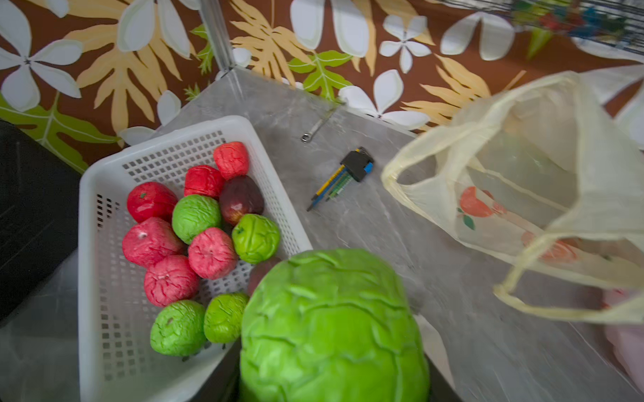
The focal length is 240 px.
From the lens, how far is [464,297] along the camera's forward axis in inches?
14.83

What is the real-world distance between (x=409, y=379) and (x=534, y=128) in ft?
1.652

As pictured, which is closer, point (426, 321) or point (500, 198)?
point (426, 321)

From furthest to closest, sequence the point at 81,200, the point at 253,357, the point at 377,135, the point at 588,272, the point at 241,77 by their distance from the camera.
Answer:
1. the point at 241,77
2. the point at 377,135
3. the point at 81,200
4. the point at 588,272
5. the point at 253,357

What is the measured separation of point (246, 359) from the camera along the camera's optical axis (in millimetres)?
66

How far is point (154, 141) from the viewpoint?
0.392m

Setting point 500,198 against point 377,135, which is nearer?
point 500,198

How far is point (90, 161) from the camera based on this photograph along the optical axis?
20.02 inches

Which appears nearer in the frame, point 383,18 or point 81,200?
point 81,200

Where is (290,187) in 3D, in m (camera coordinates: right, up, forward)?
(-0.063, 0.026, 0.477)

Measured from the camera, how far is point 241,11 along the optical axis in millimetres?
583

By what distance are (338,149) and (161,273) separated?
383mm

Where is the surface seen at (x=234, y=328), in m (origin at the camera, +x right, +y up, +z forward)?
(-0.109, -0.149, 0.295)

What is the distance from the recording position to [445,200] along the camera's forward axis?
351mm

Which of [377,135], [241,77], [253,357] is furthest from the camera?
[241,77]

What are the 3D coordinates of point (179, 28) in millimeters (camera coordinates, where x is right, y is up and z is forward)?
(-339, 383, 568)

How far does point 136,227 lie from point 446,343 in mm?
485

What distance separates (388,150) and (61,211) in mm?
583

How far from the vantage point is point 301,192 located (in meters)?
0.473

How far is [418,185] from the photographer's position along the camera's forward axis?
36.6 cm

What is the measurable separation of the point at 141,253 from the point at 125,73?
0.400 metres

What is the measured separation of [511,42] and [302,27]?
39.9cm

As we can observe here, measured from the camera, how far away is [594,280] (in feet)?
0.887
